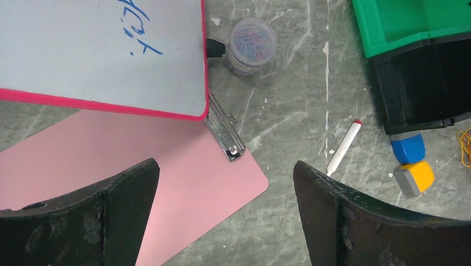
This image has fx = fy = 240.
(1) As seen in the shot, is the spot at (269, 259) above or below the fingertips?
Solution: below
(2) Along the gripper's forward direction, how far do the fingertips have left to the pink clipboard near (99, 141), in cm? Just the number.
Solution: 10.0
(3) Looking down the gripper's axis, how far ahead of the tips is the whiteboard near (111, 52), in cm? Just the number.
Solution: 8.6
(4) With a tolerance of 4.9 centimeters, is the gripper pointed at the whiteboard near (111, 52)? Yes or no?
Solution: no
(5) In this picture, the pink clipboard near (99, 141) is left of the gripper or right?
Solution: left
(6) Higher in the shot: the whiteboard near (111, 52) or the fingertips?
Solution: the whiteboard near (111, 52)
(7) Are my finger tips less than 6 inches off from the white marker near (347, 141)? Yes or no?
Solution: no
